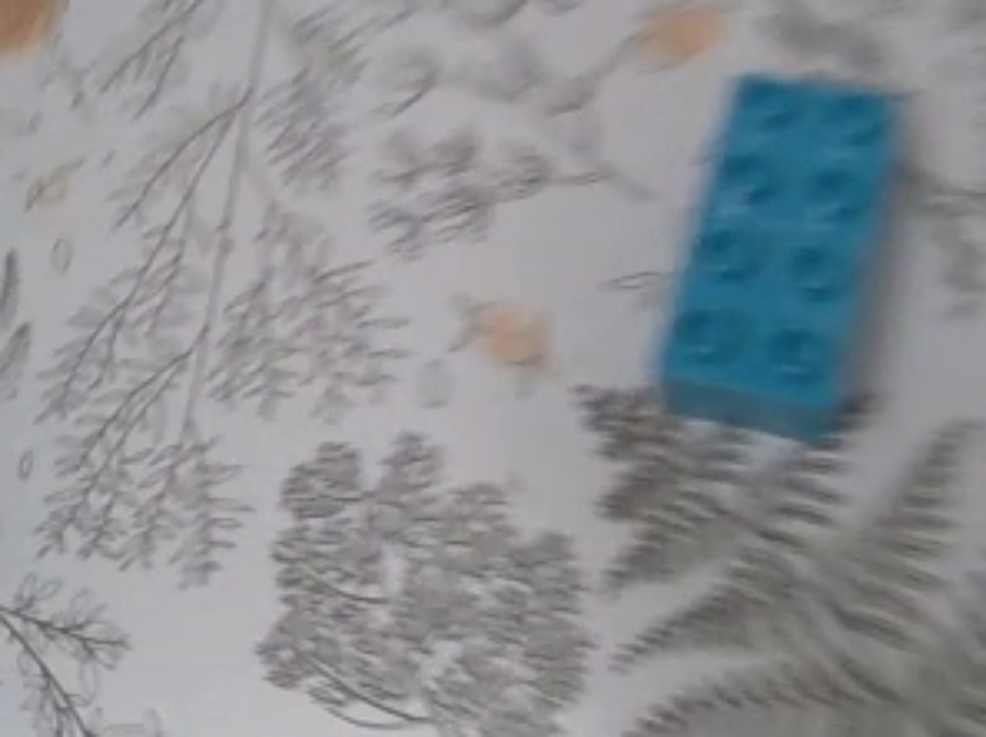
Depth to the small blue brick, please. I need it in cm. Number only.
22.9
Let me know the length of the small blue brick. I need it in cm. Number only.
6.7
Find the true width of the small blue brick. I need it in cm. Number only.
3.3
